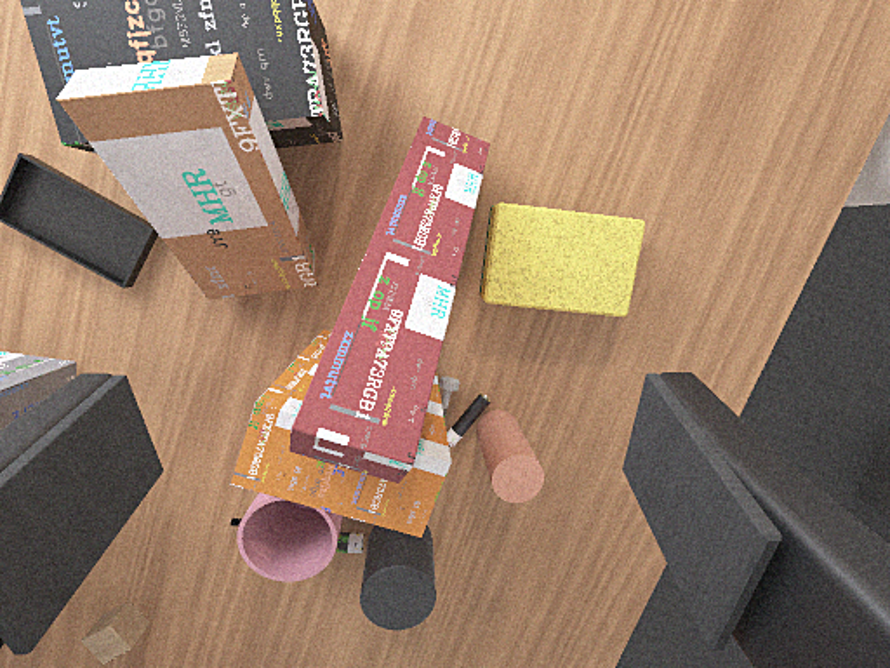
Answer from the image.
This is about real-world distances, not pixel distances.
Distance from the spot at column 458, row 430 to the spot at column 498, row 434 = 0.039 metres
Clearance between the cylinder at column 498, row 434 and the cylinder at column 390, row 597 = 0.078 metres
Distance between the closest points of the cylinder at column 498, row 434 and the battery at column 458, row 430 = 0.004 metres
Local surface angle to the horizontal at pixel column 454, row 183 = 47 degrees
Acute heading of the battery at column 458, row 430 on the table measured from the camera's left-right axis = 51 degrees
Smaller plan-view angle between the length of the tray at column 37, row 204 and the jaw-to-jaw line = 32 degrees
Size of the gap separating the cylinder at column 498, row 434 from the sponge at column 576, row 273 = 0.083 metres
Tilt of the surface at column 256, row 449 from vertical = 90 degrees
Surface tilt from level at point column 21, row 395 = 90 degrees
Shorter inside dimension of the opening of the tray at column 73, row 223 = 0.041 metres
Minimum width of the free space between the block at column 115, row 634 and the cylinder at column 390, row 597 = 0.184 metres
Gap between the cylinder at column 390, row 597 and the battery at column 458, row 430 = 0.068 metres
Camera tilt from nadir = 13 degrees
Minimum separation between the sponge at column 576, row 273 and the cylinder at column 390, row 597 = 0.179 metres
